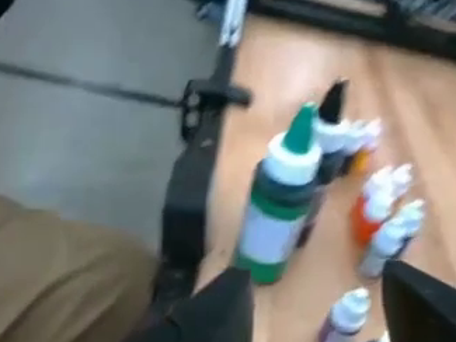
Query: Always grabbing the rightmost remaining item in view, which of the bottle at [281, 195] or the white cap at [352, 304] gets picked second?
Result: The bottle
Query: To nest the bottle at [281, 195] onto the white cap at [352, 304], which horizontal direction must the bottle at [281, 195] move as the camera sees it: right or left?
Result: Right
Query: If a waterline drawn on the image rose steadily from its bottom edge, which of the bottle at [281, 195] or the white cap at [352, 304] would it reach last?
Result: The bottle
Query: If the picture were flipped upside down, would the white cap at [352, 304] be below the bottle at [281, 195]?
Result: No
